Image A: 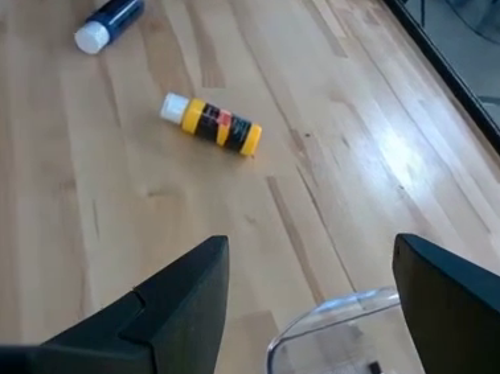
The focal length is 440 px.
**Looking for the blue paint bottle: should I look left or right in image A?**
left

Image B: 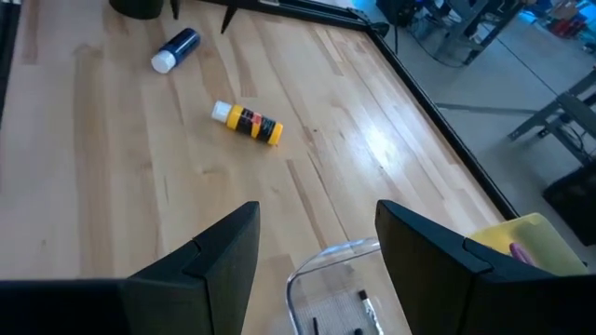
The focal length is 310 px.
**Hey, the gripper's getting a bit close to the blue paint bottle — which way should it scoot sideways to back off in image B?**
right

